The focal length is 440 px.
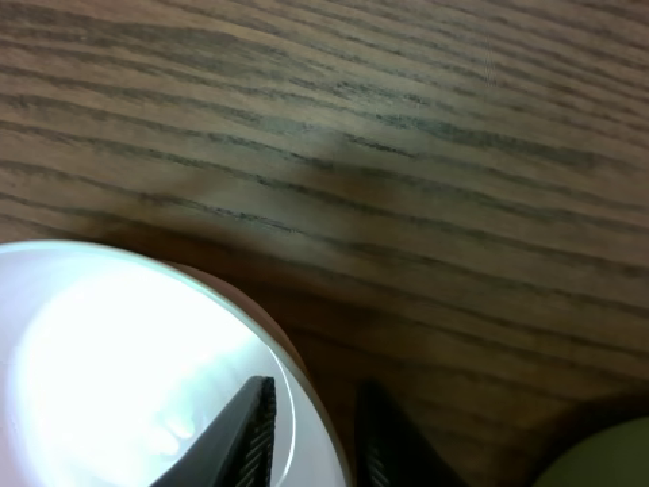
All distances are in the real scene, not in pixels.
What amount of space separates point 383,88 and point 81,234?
99 millimetres

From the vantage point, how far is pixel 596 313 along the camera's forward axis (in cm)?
12.6

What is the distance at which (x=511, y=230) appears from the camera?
125mm

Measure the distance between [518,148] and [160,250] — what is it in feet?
0.350

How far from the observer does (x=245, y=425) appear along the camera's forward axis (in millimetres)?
70

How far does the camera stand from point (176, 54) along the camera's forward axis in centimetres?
12.3

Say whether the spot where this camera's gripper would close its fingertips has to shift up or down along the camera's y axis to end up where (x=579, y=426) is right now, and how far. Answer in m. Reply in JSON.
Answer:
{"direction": "down", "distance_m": 0.019}

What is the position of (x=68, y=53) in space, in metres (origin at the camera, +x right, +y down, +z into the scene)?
(-0.075, -0.056, 0.125)

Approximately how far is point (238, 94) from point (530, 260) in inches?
3.74

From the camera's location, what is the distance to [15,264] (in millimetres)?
104

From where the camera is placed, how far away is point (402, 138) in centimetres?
12.3

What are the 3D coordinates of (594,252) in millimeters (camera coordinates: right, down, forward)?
(75, 2, 124)

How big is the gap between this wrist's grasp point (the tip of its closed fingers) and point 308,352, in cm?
3.6

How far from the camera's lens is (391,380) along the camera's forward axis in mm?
131

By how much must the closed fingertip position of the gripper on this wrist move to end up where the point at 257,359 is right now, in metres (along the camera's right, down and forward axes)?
(-0.015, -0.002, 0.026)

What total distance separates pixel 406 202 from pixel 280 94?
0.047 meters

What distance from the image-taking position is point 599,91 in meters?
0.120

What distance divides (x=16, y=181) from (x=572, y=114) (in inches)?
6.39

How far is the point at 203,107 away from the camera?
12.5 cm

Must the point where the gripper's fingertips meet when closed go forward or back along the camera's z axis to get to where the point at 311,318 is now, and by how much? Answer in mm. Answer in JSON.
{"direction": "forward", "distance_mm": 35}

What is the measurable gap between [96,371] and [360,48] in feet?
0.381

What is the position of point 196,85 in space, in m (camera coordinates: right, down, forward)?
(-0.037, -0.045, 0.124)
